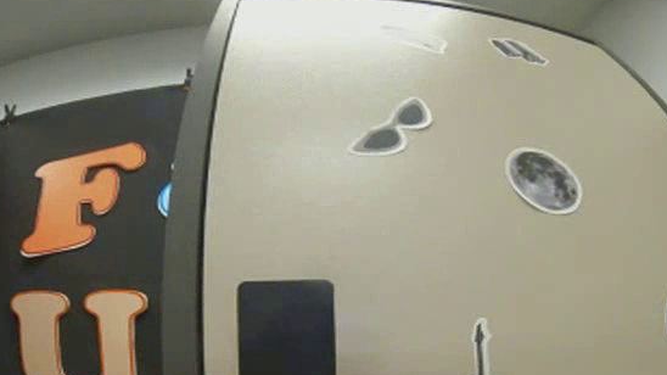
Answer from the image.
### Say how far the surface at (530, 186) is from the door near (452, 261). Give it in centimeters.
7.6 centimeters.

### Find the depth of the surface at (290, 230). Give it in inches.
7.0 inches.

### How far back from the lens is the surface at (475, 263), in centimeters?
17.5 centimeters.

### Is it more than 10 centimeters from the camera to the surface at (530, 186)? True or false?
True.

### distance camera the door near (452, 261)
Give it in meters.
0.175 meters.

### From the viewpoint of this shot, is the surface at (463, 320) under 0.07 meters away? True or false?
False.

